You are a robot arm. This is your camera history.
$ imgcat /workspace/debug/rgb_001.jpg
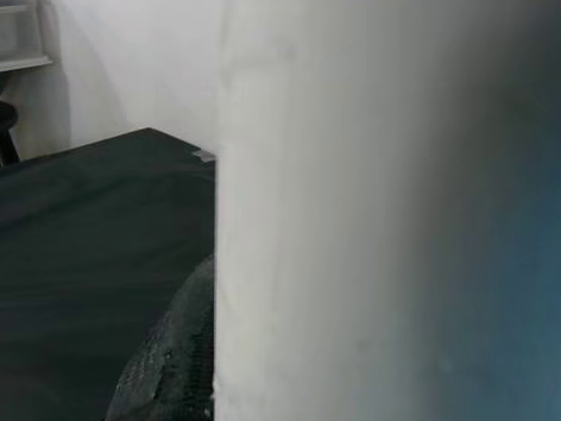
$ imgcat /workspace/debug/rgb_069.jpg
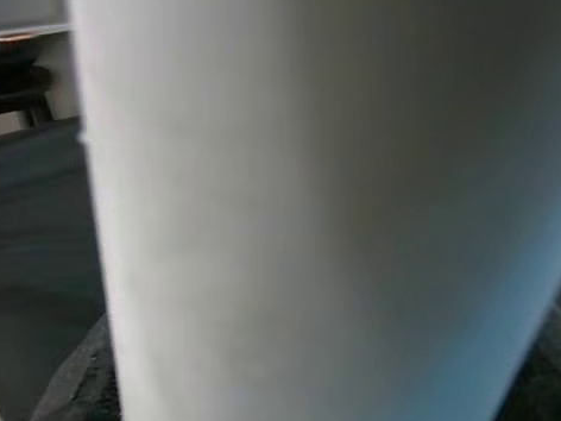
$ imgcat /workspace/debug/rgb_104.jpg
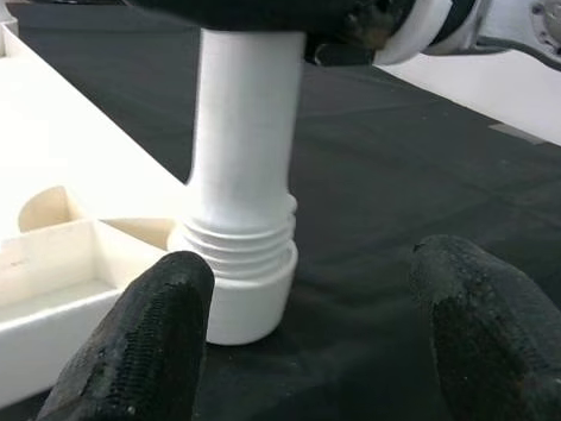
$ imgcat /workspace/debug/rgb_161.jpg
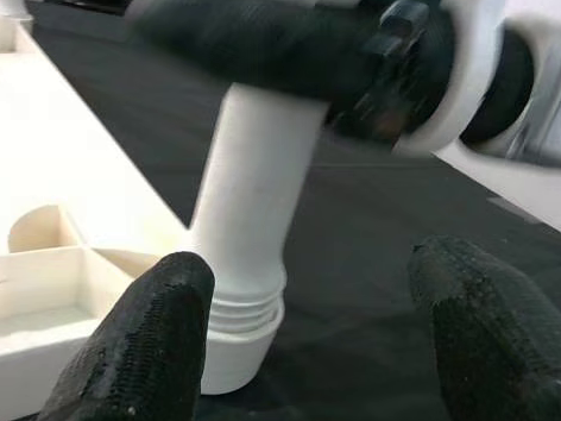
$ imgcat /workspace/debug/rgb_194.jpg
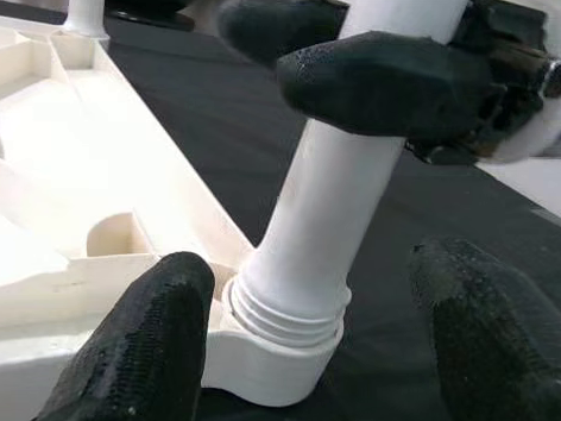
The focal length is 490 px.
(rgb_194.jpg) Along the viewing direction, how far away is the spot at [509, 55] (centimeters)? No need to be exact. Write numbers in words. Sixteen centimetres.
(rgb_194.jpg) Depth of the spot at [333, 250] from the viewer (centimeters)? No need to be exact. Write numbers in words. Nineteen centimetres.
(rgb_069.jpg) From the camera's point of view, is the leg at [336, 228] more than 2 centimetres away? Yes.
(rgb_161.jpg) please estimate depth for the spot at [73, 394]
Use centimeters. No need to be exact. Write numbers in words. Six centimetres.
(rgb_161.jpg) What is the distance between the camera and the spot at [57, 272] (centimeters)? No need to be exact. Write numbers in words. Nineteen centimetres.
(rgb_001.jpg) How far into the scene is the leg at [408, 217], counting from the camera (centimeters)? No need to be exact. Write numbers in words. Five centimetres.
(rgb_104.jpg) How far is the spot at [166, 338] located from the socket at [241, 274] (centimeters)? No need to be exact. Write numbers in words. Fourteen centimetres.
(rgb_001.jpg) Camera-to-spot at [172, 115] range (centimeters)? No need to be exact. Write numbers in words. Eighty-three centimetres.
